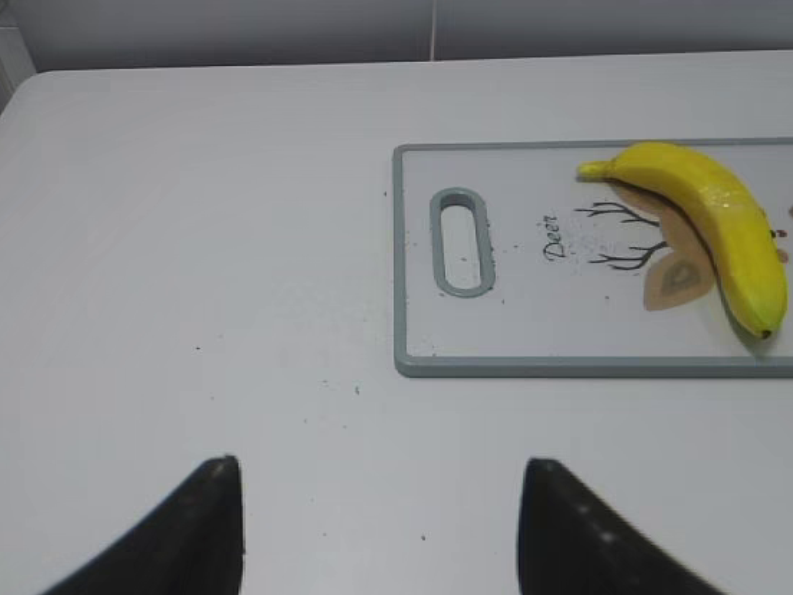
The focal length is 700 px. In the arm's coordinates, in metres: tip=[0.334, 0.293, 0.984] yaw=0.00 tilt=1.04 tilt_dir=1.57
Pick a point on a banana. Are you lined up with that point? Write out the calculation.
Banana: at (731, 223)
Where the gripper would land if it went straight down: below the image
Gap right in the image ≈ 0.230 m
Gap up in the image ≈ 0.286 m
Image right, in the arm's axes = (cos(yaw), sin(yaw)) = (cos(0.00), sin(0.00)) = (1.000, 0.000)
Image up, in the arm's axes = (-sin(yaw), cos(yaw)) = (0.000, 1.000)
Move = gap right * image right + gap up * image up = 0.230 * (1.000, 0.000) + 0.286 * (0.000, 1.000) = (0.230, 0.286) m
Goal = tip + move = (0.334, 0.293) + (0.230, 0.286) = (0.564, 0.579) m
Distance to move = sqrt(0.230^2 + 0.286^2) = 0.367 m
Lined up (within 0.02 m)? 0.367 >= 0.02, so no
